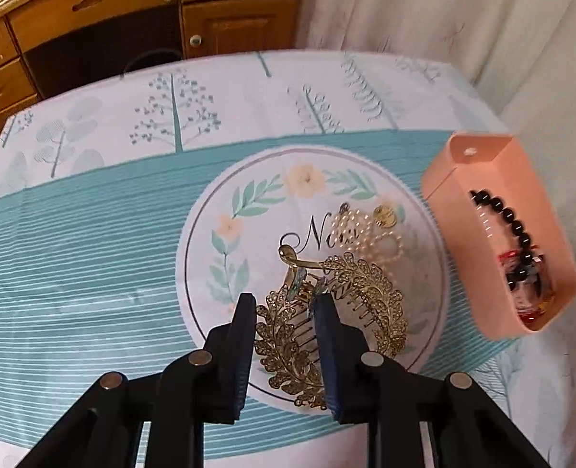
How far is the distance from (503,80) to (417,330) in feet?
1.365

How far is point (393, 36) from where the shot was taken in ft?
1.592

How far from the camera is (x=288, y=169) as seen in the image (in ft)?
0.755

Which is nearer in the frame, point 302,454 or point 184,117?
point 302,454

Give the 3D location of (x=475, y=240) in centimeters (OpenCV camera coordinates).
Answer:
(13.8, 0.5, 18.5)

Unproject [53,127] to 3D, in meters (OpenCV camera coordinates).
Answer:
(-0.246, -0.111, 0.222)

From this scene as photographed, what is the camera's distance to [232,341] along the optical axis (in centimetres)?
8.8

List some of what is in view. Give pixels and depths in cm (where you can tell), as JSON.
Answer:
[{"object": "table", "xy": [90, 239], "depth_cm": 18.4}, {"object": "black bead bracelet", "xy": [508, 217]}, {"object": "pearl string", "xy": [371, 234]}, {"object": "gold leaf comb", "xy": [391, 318]}, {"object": "pink tray", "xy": [440, 191], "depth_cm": 21.4}]

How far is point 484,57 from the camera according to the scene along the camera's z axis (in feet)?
1.087

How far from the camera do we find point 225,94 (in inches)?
10.20

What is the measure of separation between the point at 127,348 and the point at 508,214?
322mm

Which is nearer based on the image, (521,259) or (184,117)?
(521,259)

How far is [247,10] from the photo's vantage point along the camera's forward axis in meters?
0.638

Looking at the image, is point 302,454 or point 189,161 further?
point 189,161

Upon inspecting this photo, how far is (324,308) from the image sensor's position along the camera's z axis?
109 mm

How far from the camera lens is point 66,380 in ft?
0.460

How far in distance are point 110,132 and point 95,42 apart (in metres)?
0.653

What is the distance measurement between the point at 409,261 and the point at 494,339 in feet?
0.331
